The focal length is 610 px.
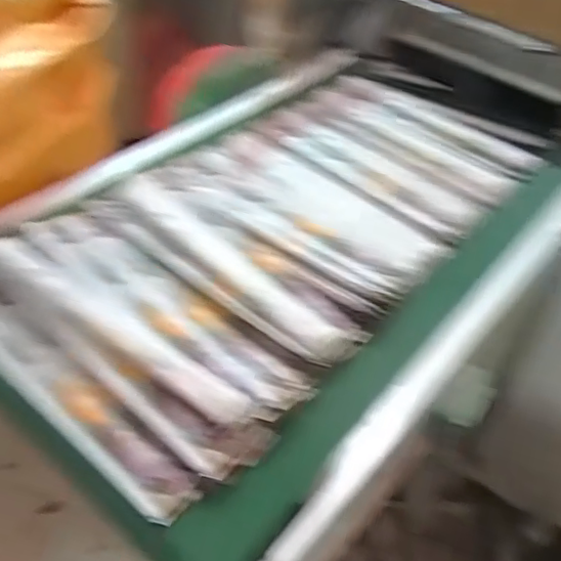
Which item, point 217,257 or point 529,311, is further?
point 529,311

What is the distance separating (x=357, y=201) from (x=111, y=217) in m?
0.254

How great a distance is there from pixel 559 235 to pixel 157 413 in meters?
0.466

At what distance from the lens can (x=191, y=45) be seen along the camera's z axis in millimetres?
1515

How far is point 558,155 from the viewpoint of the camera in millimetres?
738

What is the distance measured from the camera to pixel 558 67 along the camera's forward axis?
791 millimetres

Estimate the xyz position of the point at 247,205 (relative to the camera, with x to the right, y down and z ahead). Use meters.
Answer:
(-0.033, -0.074, 0.602)

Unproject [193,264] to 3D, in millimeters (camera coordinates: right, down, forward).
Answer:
(-75, -13, 531)

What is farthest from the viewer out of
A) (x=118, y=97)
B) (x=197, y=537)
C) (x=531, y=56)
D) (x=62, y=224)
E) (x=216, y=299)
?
(x=118, y=97)

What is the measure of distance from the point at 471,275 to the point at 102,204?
0.369 metres

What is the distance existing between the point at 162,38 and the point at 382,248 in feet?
3.536

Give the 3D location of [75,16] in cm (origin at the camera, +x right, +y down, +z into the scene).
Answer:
(-23.9, -30.7, 71.5)

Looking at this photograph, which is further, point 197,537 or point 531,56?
point 531,56

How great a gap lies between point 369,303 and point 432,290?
0.092m

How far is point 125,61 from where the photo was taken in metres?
1.417

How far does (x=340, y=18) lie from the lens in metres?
0.891

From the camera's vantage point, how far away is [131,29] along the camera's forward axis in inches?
55.00

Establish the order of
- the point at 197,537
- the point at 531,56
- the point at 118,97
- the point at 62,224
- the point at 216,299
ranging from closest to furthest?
1. the point at 197,537
2. the point at 216,299
3. the point at 62,224
4. the point at 531,56
5. the point at 118,97

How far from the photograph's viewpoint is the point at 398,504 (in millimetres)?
1016

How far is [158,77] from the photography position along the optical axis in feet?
4.878

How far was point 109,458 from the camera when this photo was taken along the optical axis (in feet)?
1.379

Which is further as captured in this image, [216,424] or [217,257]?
[217,257]

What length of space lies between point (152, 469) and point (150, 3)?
4.126 ft
